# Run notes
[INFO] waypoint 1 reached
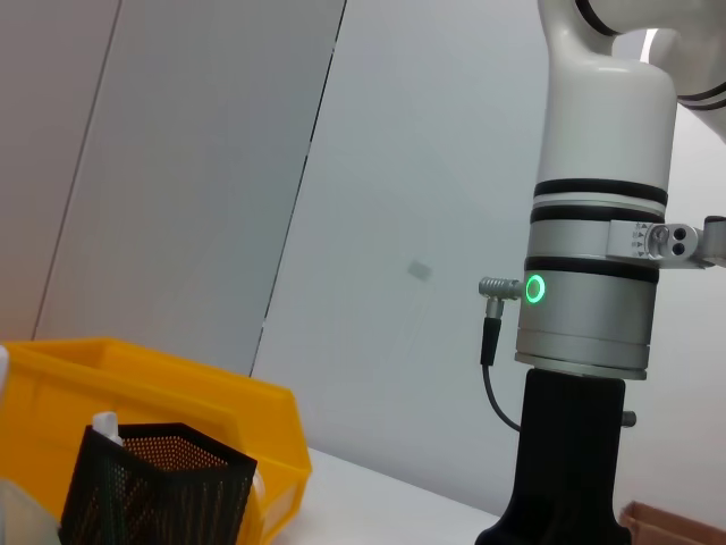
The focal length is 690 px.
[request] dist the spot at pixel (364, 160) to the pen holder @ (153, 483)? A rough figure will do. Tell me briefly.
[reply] Straight line: 0.66 m.
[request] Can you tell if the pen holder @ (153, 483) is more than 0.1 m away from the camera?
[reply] yes
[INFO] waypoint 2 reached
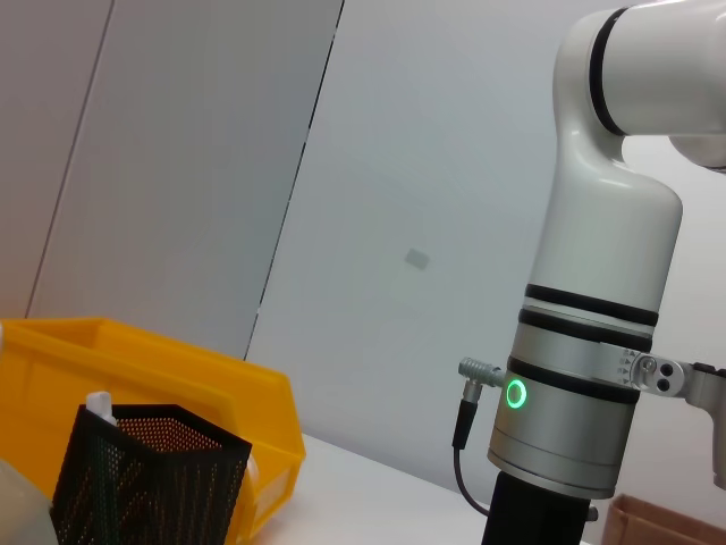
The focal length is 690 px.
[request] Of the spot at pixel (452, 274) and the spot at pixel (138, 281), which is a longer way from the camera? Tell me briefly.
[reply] That's the spot at pixel (452, 274).
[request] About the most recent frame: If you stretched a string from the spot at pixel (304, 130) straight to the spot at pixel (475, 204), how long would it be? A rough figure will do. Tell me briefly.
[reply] Approximately 0.26 m.
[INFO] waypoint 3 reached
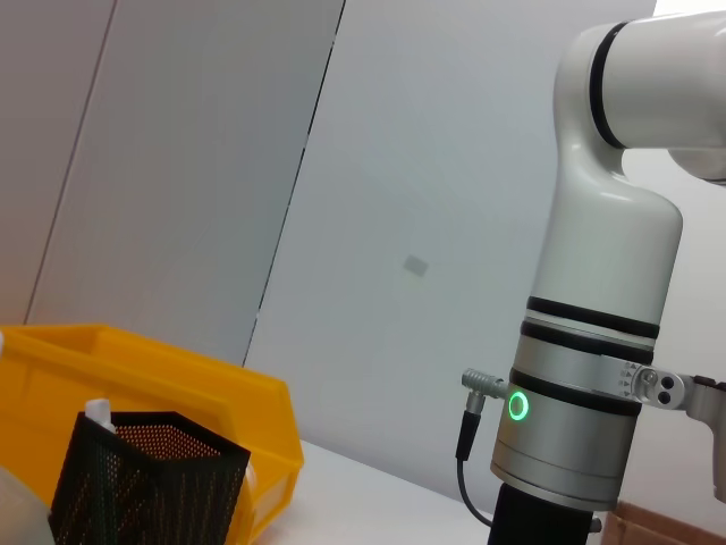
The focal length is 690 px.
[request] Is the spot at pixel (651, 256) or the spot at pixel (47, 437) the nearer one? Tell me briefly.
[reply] Closer: the spot at pixel (651, 256)
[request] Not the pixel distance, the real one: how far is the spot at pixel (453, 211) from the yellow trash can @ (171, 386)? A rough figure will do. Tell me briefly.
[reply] Approximately 0.53 m.
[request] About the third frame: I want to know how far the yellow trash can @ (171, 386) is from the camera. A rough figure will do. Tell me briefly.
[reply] Approximately 0.47 m.
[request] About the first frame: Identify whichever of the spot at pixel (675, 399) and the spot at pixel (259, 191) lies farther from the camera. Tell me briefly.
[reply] That would be the spot at pixel (675, 399).
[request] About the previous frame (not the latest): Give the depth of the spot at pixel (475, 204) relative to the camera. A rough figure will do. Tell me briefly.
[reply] 0.89 m or so.
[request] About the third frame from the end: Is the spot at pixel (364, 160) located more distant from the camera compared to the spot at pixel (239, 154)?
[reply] yes
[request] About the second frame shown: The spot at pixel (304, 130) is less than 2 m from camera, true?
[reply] yes
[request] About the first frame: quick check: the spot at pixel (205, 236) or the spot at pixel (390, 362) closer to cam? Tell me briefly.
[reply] The spot at pixel (205, 236) is closer.
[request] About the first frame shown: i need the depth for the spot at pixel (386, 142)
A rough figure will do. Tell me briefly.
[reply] Its depth is about 0.94 m.
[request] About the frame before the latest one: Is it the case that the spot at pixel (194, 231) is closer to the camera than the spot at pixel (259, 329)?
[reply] yes
